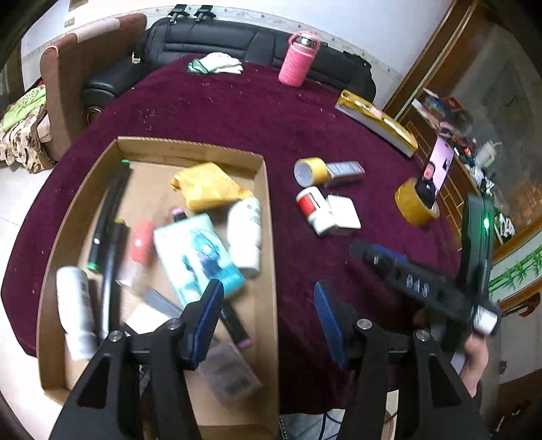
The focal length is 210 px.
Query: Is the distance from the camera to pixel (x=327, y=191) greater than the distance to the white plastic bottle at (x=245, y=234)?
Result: yes
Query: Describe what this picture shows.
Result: A black gripper is held above a table with a dark cloth, where an open box full of assorted items sits beside several loose objects, with a black sofa behind.
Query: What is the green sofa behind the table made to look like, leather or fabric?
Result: The sofa behind the table is black, not green, and it looks like leather.
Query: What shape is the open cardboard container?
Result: Rectangular
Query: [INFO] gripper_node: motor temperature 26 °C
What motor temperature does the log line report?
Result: 26 °C
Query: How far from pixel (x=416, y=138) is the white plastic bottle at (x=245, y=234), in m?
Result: 1.483 m
